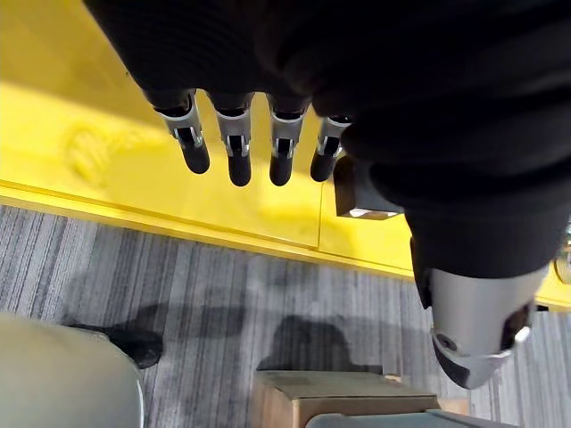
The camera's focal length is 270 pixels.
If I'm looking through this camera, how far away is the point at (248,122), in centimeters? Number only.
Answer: 14.1
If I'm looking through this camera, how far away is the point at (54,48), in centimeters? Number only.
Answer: 35.7
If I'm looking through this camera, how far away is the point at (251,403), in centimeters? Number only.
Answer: 54.0
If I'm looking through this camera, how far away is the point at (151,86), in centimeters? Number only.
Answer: 8.6
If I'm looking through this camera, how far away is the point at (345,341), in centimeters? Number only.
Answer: 64.8
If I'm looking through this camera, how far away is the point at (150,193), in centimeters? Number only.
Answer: 35.9
